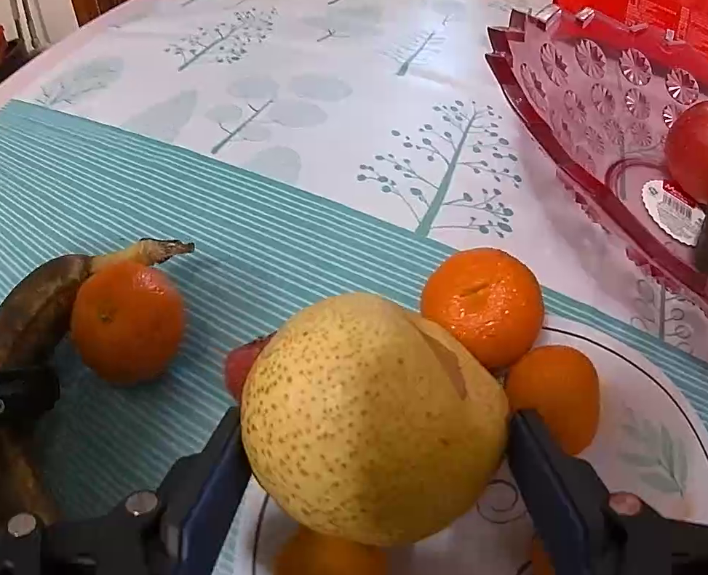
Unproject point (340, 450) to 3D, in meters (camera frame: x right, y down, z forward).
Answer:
(-0.003, 0.033, 0.087)

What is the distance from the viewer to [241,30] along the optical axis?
1.090 ft

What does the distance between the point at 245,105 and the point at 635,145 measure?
0.26 meters

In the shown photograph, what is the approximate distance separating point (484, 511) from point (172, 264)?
16.6cm

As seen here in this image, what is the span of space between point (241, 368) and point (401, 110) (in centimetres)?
19.3

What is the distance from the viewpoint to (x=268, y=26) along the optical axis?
33.6 centimetres

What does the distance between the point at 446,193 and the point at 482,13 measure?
0.927 ft

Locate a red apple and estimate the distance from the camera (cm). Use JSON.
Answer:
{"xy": [707, 149], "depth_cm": 18.8}

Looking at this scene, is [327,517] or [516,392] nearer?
[327,517]

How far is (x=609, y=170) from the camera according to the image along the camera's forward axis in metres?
0.23

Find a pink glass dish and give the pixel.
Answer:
(599, 86)

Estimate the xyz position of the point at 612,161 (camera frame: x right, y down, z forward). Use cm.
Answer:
(16.1, -8.0, 23.7)

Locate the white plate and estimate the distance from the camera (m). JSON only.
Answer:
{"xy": [707, 450], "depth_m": 0.141}

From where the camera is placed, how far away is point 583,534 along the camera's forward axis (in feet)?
0.21

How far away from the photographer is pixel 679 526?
0.06 meters

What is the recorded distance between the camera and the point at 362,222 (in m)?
0.21

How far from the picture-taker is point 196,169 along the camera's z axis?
229 mm

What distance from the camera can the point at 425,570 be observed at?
125 mm

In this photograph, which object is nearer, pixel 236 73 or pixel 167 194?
pixel 167 194

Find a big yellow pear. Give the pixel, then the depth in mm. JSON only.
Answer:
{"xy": [359, 377], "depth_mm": 90}

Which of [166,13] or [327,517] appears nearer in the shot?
[327,517]
